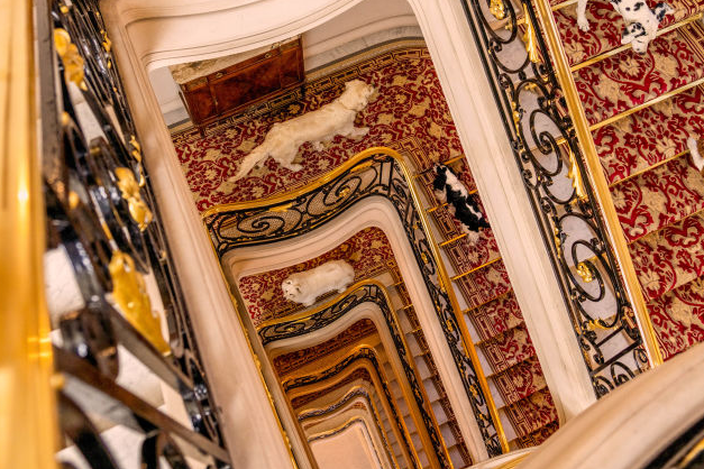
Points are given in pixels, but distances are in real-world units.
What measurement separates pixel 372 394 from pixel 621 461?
11.3 meters

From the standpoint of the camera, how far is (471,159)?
3889mm

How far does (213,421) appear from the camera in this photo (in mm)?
1737

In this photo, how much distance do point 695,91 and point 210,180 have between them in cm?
465

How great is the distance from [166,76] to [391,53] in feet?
7.98

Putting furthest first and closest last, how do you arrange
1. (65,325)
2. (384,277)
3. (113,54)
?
(384,277) → (113,54) → (65,325)

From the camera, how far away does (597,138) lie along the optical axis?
423cm

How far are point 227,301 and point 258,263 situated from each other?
525 centimetres

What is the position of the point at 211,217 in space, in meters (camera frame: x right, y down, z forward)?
(-1.43, -0.18, 6.67)

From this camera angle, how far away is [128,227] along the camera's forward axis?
1539 millimetres

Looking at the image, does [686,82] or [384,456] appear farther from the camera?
[384,456]

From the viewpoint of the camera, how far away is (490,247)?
613 cm

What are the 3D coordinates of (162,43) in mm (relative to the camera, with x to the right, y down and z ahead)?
(-981, -991, 3322)

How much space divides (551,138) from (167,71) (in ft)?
13.0

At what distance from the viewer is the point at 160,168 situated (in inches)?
96.7

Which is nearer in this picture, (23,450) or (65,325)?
(23,450)

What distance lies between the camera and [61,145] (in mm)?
1143

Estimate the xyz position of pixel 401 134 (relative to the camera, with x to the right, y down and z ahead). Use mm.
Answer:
(533, -1089, 7017)

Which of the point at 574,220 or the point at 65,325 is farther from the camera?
the point at 574,220

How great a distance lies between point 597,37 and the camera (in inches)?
161

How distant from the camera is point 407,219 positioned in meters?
7.19

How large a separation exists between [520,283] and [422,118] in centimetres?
353

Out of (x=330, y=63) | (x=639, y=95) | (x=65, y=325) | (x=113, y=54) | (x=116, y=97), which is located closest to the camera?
(x=65, y=325)
